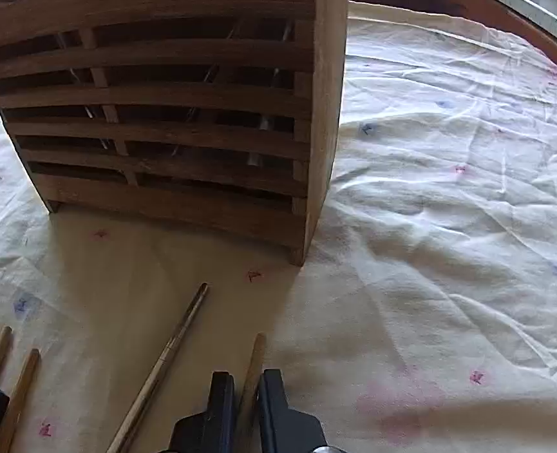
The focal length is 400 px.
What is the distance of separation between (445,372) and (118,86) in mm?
149

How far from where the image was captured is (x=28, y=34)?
111mm

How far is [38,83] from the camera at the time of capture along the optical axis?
0.131 metres

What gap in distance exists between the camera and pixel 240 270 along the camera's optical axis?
0.513ft

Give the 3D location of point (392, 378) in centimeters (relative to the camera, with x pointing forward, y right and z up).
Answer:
(12.2, 3.9, -5.0)

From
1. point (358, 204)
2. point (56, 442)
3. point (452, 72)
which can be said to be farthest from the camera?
point (452, 72)

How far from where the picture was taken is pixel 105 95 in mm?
126

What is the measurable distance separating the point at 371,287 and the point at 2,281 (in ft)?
0.539

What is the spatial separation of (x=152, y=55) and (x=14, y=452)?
0.465ft

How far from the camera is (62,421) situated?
10.9 cm

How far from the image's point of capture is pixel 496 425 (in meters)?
0.107

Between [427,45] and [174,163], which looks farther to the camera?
[427,45]

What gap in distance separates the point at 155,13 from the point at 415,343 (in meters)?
0.136

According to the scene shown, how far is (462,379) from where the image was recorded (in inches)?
4.73

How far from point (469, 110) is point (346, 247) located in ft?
0.566

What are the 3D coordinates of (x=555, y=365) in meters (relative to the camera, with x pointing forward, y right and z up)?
(0.120, 0.110, -0.049)

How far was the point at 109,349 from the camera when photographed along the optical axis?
0.130 metres

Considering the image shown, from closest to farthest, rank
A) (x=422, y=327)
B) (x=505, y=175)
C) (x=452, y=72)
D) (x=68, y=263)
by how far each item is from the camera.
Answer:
(x=422, y=327) < (x=68, y=263) < (x=505, y=175) < (x=452, y=72)

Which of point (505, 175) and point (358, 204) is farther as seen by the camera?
point (505, 175)

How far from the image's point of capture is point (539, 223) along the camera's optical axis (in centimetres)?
17.6

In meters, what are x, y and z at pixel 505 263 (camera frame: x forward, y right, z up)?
(0.157, 0.102, -0.013)

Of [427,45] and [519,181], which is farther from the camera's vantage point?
[427,45]

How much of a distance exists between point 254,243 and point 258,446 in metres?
0.084
